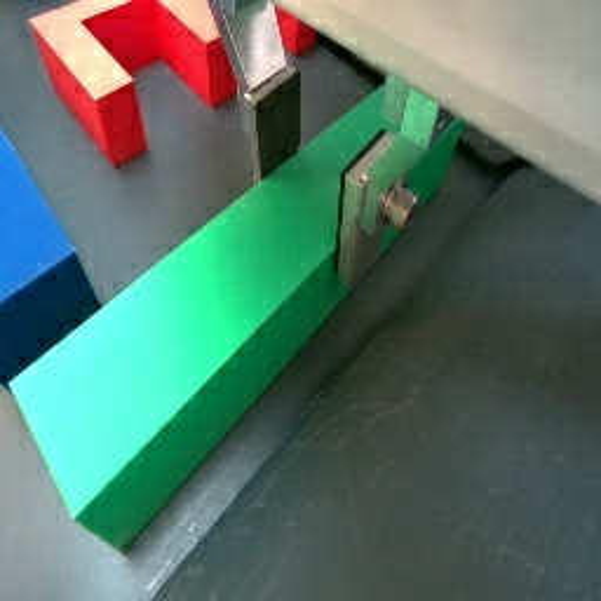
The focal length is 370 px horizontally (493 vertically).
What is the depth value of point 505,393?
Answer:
9.8 cm.
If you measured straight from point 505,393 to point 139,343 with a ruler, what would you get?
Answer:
10.8 cm.
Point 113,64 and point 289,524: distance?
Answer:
17.7 cm.
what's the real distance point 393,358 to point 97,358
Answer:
9.9 cm.
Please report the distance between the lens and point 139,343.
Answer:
11.7 cm.
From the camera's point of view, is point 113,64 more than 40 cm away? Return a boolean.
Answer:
False
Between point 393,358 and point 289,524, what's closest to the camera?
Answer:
Point 289,524.
